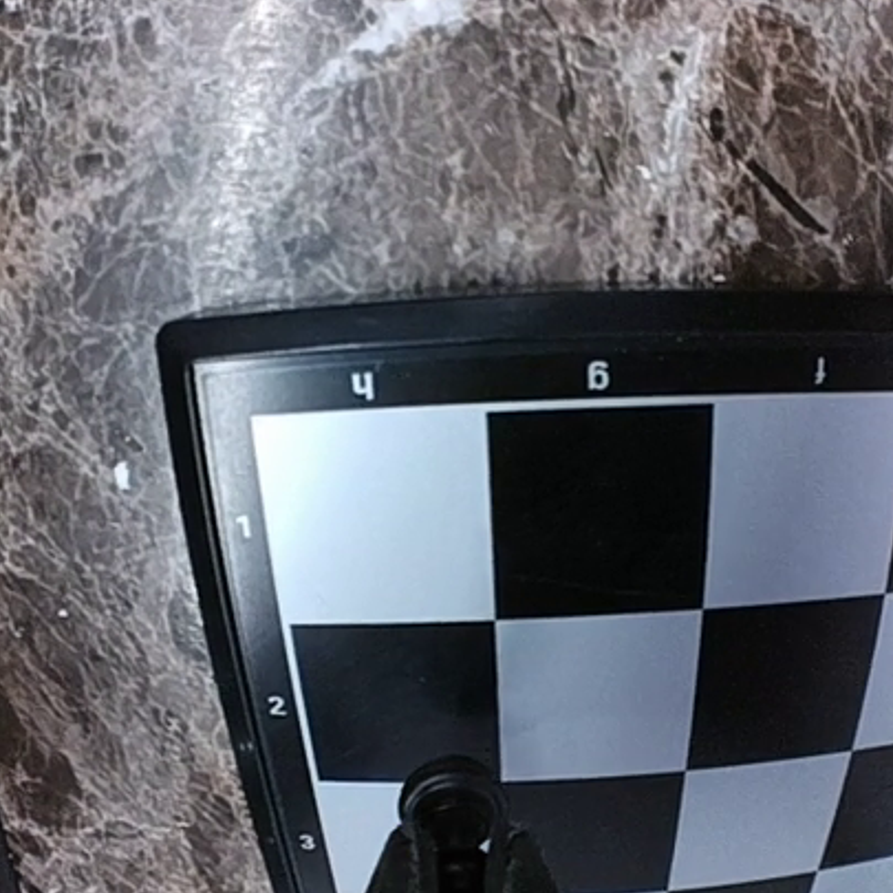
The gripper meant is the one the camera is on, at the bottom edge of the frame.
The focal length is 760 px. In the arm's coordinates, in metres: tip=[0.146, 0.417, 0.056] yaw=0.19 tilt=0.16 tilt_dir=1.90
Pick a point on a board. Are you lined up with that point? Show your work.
Board: at (797, 622)
Spot straight below the gripper: (459, 859)
Gap right in the image ≈ 0.052 m
Gap up in the image ≈ 0.023 m
Image right, in the arm's axes = (cos(yaw), sin(yaw)) = (cos(0.19), sin(0.19)) = (0.982, 0.189)
Image up, in the arm's axes = (-sin(yaw), cos(yaw)) = (-0.189, 0.982)
Move = gap right × image right + gap up × image up = 0.052 × (0.982, 0.189) + 0.023 × (-0.189, 0.982) = (0.047, 0.032) m
New position = tip + move = (0.146, 0.417) + (0.047, 0.032) = (0.193, 0.449) m
Length of the move = √(0.047² + 0.032²) = 0.057 m
Lined up (within 0.02 m)? 0.057 ≥ 0.02, so no
